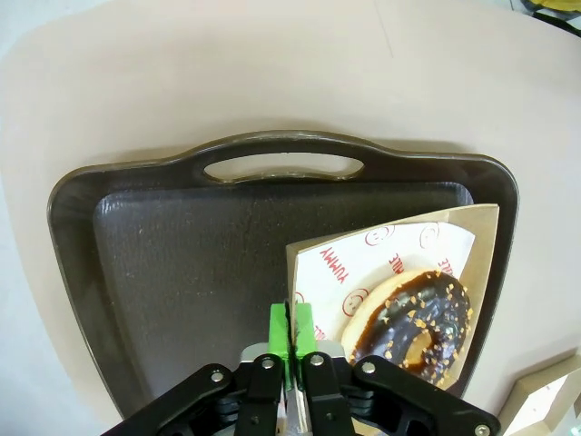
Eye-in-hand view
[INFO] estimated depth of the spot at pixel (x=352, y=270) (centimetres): 15.0
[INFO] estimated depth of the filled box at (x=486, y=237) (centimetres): 16.7
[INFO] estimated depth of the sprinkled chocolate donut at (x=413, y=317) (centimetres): 14.9
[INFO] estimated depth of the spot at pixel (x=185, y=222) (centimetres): 19.2
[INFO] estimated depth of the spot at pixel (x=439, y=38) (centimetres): 16.3
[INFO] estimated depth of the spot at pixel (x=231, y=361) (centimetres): 22.6
